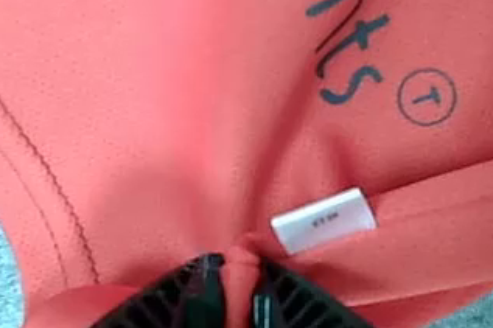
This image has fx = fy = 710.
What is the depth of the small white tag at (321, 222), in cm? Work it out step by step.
True span ≈ 2.0 cm
Edge pixels: (278, 237), (369, 206)
Span in pixels = √((369 − 278)² + (237 − 206)²) = 96 px
Distance from the camera = focal length × true span ÷ span in pixels = 710 × 2.0 ÷ 96 = 14.8 cm
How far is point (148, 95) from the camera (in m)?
0.141
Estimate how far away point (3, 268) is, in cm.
16.9
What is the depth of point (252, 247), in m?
0.149
